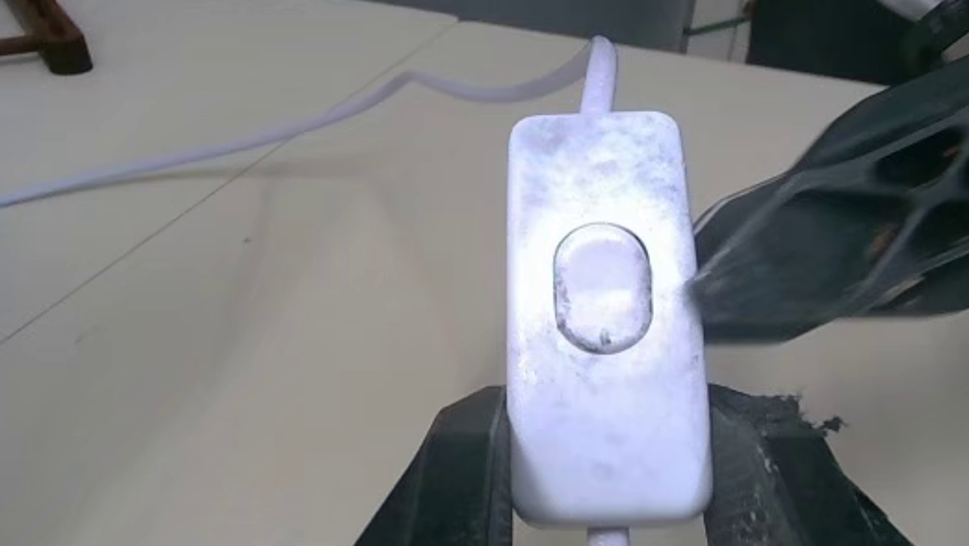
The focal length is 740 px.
Q: Hey, how wide's the switch? In cm, please.
A: 1.2 centimeters
Q: What's the camera depth reading for the switch? In cm, please.
A: 9.3 centimeters
